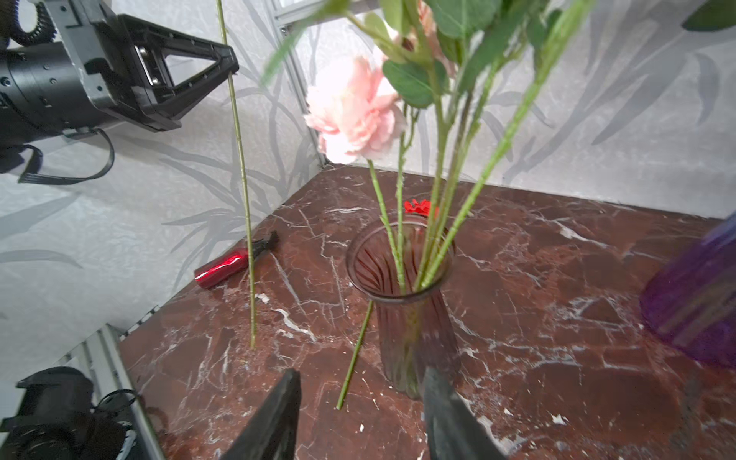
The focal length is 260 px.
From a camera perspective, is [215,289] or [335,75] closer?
[335,75]

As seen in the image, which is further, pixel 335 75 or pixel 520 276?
pixel 520 276

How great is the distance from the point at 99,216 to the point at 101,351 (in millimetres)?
264

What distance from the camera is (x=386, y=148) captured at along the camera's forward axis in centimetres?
19.2

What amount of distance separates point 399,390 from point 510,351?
0.157 meters

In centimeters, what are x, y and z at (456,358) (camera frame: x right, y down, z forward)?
(12.1, 14.7, 32.0)

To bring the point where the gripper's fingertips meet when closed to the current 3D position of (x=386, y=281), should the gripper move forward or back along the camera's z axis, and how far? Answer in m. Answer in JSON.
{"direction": "forward", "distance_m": 0.182}

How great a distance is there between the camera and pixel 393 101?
0.177 m

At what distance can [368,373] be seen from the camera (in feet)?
1.228

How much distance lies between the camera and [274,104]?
778mm

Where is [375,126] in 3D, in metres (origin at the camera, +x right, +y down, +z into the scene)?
(0.012, -0.066, 0.174)

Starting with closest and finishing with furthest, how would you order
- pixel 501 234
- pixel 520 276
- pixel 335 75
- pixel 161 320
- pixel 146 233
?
pixel 335 75 → pixel 520 276 → pixel 501 234 → pixel 161 320 → pixel 146 233

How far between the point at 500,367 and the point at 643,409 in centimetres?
13.6

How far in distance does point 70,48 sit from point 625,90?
66.6 cm

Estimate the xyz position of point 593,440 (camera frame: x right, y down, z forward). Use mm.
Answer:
(247, 204, 270)

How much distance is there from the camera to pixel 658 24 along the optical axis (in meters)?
0.356

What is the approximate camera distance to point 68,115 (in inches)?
7.82

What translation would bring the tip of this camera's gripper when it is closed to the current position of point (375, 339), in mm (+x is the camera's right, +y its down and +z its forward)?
(28, 108, 312)

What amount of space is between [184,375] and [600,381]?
604 mm

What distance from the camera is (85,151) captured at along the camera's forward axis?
1.662 ft

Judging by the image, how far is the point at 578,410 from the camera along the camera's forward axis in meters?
0.290

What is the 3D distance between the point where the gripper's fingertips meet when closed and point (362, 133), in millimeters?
138

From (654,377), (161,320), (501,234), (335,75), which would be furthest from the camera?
(161,320)

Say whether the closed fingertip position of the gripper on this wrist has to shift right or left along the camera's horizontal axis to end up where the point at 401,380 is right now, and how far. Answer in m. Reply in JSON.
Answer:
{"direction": "right", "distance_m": 0.053}

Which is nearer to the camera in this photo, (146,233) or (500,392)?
(500,392)

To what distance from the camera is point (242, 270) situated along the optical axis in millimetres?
606

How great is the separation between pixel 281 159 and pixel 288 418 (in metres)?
0.841
